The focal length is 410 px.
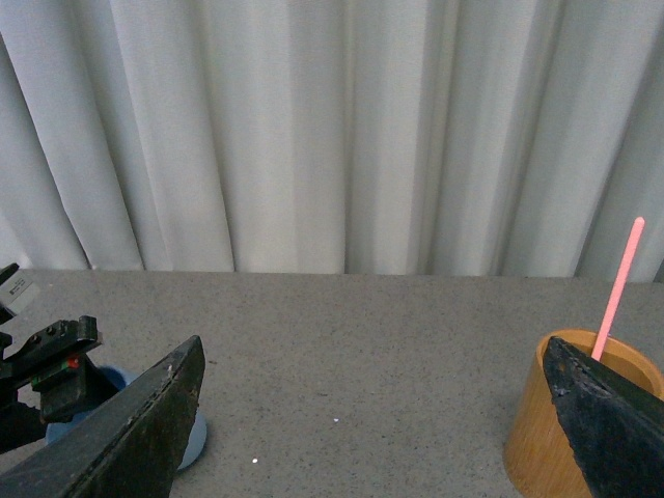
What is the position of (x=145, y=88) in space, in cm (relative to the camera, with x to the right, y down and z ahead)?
(-22.0, -19.5, 48.3)

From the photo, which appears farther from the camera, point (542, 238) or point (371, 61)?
point (542, 238)

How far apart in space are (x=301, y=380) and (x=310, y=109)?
32.0 cm

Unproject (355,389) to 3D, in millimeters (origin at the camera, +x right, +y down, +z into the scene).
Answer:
(24, 145, 442)

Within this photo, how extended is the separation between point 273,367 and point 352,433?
0.394 ft

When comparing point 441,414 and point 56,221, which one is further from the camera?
point 56,221

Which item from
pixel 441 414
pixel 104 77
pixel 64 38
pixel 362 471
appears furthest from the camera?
pixel 104 77

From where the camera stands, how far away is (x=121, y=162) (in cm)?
57.4

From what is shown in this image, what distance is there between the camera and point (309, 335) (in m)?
0.513

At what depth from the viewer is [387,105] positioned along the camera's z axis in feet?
1.704

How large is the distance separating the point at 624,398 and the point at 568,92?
1.866 feet

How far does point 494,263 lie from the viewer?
0.644m

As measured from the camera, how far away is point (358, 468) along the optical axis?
14.45 inches

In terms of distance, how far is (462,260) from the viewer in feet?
2.084

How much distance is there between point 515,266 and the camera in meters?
0.677

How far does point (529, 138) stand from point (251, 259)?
0.443 meters

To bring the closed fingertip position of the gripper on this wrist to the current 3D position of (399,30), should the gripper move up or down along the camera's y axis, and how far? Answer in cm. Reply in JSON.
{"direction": "up", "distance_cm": 27.8}

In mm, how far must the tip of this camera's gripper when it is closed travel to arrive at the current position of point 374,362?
391

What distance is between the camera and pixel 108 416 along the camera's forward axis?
0.235 ft

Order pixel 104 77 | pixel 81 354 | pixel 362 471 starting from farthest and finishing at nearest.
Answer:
pixel 104 77 → pixel 362 471 → pixel 81 354

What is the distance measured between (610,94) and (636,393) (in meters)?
0.552

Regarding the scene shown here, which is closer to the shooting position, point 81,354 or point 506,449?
point 81,354

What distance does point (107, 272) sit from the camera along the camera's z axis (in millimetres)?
633

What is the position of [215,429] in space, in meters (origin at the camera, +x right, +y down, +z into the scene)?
(-0.114, 0.171, 0.400)

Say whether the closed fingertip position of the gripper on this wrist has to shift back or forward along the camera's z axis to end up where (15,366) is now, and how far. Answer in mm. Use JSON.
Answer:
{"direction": "forward", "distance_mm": 172}

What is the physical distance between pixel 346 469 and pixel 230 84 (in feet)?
1.501

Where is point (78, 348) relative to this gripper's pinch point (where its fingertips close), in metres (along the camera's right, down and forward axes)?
(-0.179, 0.041, 0.175)
